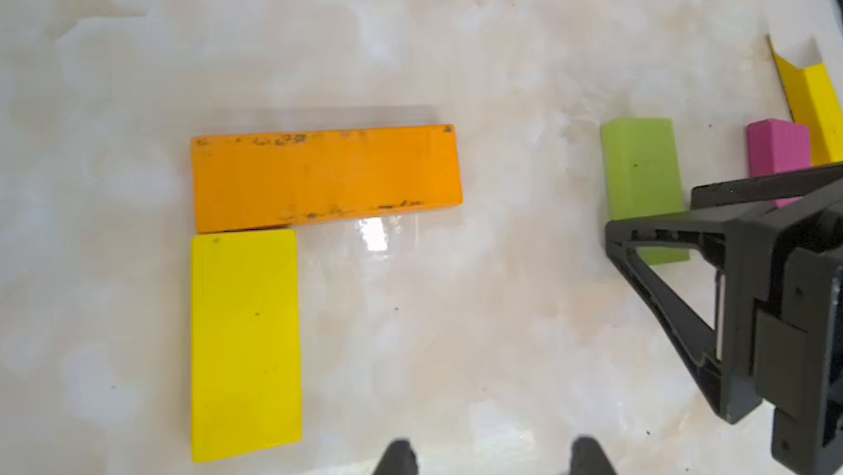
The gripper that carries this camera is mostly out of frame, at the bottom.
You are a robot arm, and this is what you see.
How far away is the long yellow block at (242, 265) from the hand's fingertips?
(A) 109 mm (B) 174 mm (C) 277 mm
A
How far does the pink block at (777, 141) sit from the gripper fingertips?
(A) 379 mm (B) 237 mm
B
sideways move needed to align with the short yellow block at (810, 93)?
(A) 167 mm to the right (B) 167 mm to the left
A
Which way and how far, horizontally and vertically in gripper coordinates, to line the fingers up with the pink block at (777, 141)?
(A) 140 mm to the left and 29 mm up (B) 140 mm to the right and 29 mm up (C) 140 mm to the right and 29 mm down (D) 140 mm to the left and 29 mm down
C
